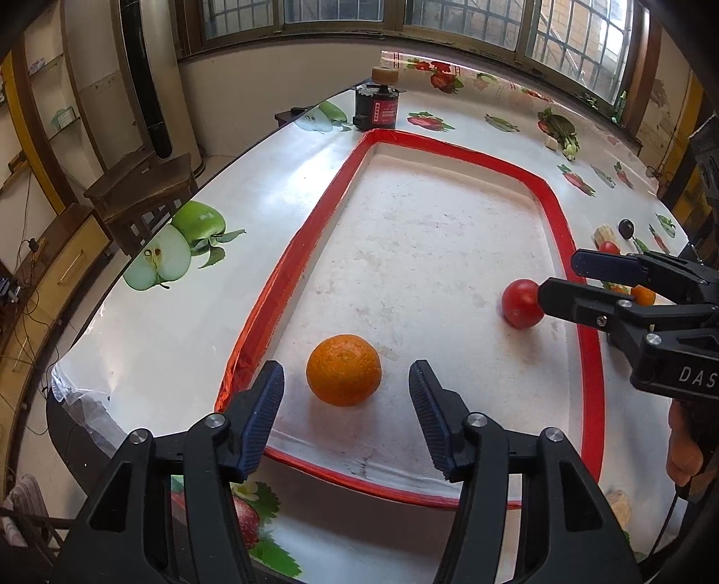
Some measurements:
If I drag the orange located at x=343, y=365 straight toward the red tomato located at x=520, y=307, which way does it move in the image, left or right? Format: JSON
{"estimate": "right"}

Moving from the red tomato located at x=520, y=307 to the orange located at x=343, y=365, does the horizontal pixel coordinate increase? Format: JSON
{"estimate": "no"}

